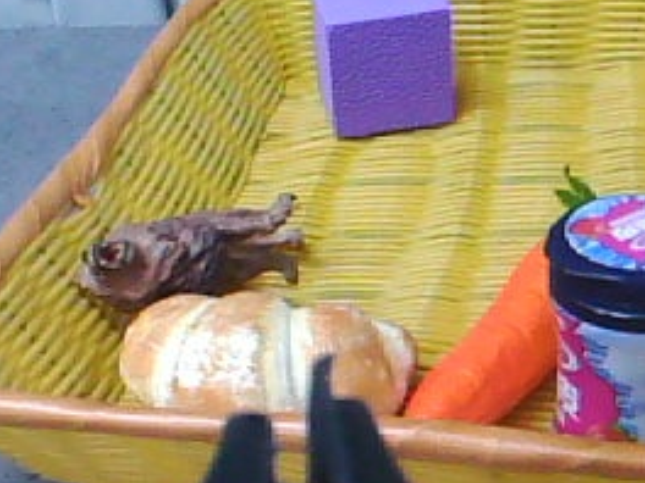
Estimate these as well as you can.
In three-dimensional space, how far apart are the carrot at pixel (487, 337) and the bread roll at pixel (265, 354)? I need it in inches.
Answer:
roughly 3.1 inches
Which one is closer up, the bread roll at pixel (265, 354) or the yellow basket at pixel (482, 457)?
Answer:
the yellow basket
Find the distance between the carrot at pixel (487, 337) and the camera. I need it in inches.
Answer:
roughly 15.6 inches
which is deeper the jar at pixel (634, 318) or the spot at (570, 76)
Answer:
the spot at (570, 76)
